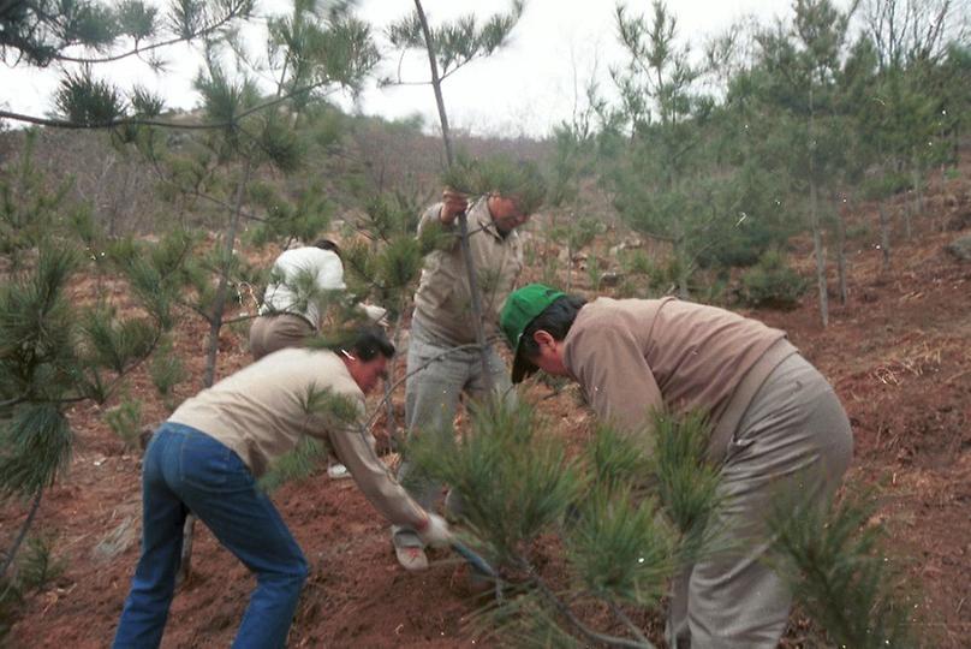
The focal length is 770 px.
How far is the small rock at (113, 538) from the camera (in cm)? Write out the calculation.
Endpoints: (92, 558), (136, 521)
True size: about 30.0 cm
Size in pixels = sqrt((136 - 92)^2 + (558 - 521)^2) = 57 px
Distance = focal length * true size / size in pixels = 770 * 30.0 / 57 = 405.3 cm
